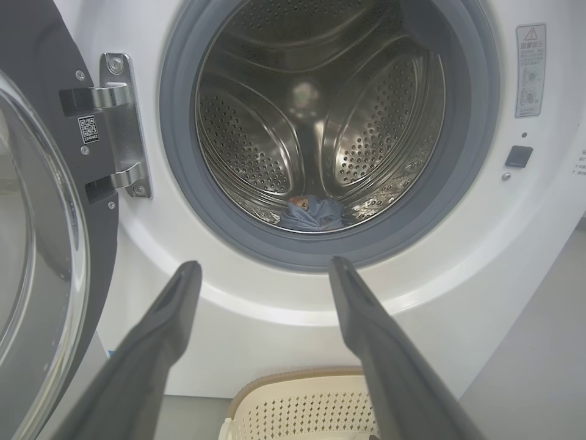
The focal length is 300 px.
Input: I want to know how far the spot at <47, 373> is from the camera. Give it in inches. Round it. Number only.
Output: 9
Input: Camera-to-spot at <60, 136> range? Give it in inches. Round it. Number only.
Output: 8
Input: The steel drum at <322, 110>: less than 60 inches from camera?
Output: Yes.
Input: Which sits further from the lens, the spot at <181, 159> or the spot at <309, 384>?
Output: spot at <309, 384>
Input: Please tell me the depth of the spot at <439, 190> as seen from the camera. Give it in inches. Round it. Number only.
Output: 13
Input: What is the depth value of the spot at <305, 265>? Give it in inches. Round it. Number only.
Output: 15
